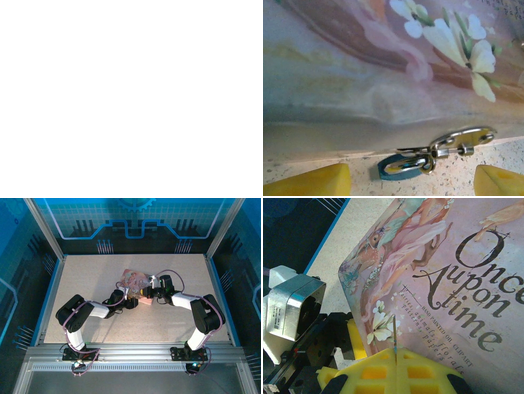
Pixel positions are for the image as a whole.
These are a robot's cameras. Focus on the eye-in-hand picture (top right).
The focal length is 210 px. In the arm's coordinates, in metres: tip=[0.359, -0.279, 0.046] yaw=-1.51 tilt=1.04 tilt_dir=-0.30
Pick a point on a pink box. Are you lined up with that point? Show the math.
Pink box: pixel (345, 51)
Going straight down, the gripper lands at: (382, 180)
Gap right in the image ≈ -0.046 m
Gap up in the image ≈ 0.013 m
Image right, in the arm's axes = (cos(yaw), sin(yaw)) = (cos(-1.51), sin(-1.51)) = (0.061, -0.998)
Image up, in the arm's axes = (-sin(yaw), cos(yaw)) = (0.998, 0.061)
Move = gap right × image right + gap up × image up = -0.046 × (0.061, -0.998) + 0.013 × (0.998, 0.061) = (0.010, 0.047) m
Target = tip + move = (0.359, -0.279) + (0.010, 0.047) = (0.369, -0.232) m
Distance to move = √(0.010² + 0.047²) = 0.048 m
Lined up (within 0.02 m)? 0.048 ≥ 0.02, so no
